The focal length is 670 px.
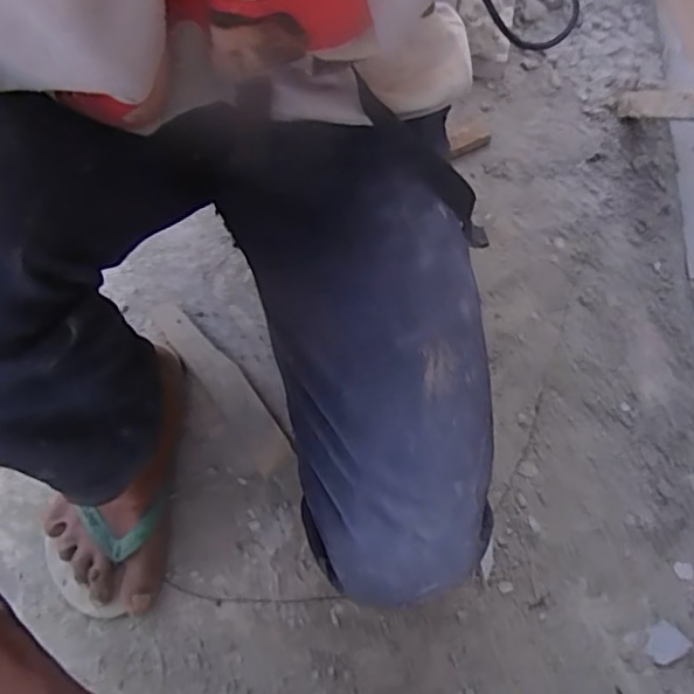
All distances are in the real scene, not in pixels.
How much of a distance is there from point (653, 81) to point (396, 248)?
59.6cm

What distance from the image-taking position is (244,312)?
730mm

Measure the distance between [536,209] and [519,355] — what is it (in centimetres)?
19.5

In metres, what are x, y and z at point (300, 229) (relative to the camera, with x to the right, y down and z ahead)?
(-0.032, -0.081, 0.462)

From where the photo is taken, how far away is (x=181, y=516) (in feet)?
2.114

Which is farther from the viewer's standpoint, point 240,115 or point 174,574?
point 174,574

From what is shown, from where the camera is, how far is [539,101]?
0.864m

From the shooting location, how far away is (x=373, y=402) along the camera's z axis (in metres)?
0.452

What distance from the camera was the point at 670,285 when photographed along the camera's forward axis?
76.1cm

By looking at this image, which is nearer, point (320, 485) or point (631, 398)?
point (320, 485)

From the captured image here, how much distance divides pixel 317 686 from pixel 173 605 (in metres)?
0.149

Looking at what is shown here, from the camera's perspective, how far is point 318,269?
0.463 metres

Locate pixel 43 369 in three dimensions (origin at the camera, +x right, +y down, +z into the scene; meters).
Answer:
(-0.131, 0.010, 0.291)

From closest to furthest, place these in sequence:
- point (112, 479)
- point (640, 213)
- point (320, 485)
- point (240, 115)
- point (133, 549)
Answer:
point (240, 115)
point (320, 485)
point (112, 479)
point (133, 549)
point (640, 213)

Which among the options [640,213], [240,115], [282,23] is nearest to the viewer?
[282,23]

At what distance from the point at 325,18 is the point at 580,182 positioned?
611 mm

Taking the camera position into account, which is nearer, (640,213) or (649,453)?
(649,453)

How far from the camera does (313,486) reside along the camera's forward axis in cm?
47.2

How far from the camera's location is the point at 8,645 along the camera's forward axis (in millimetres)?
323

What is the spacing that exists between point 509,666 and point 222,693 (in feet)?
0.846

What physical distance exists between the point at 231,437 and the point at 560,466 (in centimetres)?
33.2

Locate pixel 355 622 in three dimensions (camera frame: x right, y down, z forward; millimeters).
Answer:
(8, 252, 615)

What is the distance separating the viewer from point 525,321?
738mm
